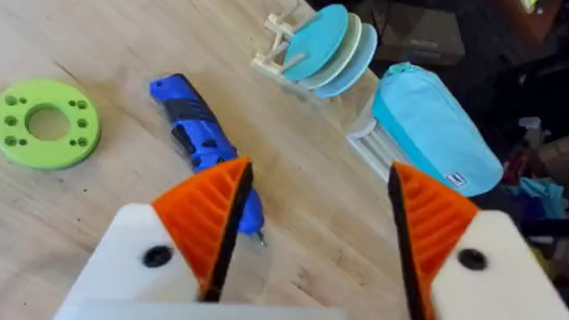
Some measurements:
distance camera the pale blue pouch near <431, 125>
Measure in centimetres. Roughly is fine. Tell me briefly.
Maybe 53 cm.
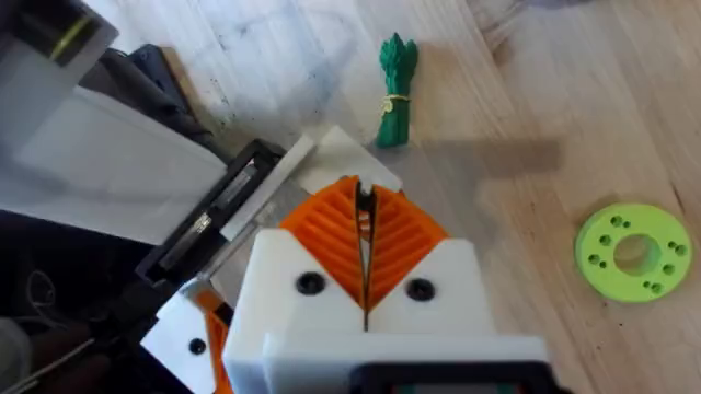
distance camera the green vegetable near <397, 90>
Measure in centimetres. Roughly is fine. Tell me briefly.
Maybe 37 cm.
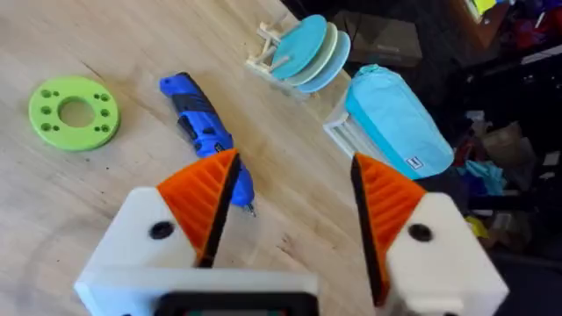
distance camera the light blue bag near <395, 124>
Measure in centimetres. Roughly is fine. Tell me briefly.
Maybe 53 cm.
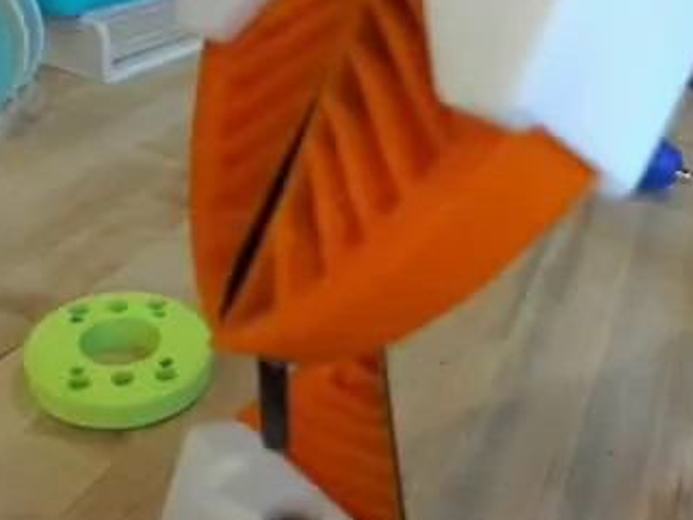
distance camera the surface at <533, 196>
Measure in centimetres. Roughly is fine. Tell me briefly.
Maybe 11 cm.
